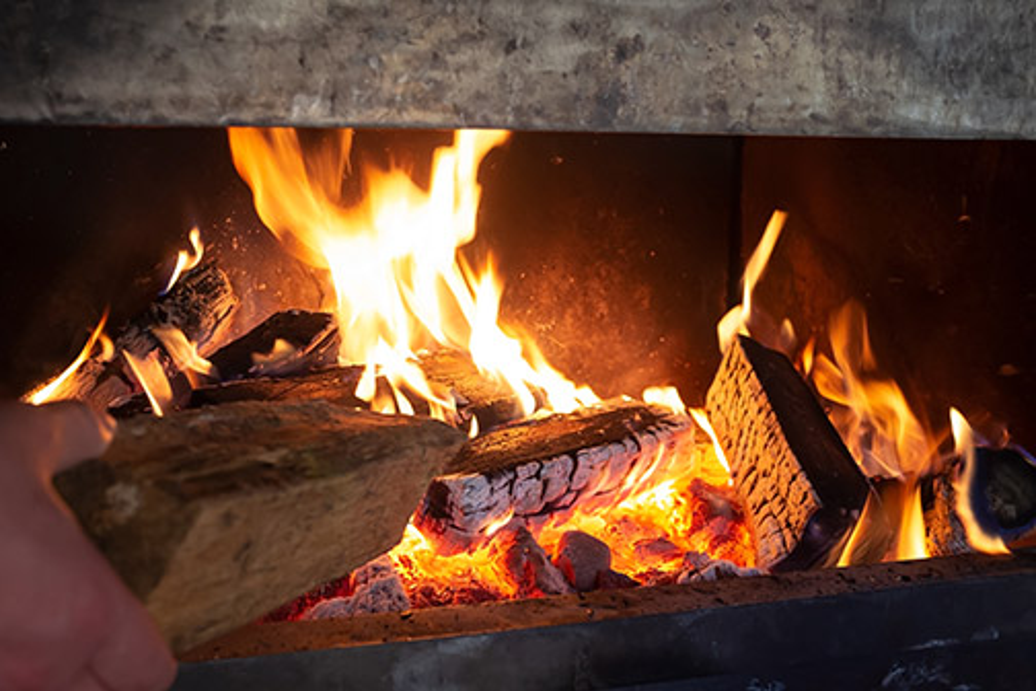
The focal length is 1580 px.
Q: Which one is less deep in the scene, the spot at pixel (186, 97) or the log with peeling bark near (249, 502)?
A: log with peeling bark near (249, 502)
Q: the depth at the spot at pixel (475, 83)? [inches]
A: 38.0
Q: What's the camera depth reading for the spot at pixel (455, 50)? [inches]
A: 37.6
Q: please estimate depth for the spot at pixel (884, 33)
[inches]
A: 40.9
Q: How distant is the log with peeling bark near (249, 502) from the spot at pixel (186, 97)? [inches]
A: 10.6
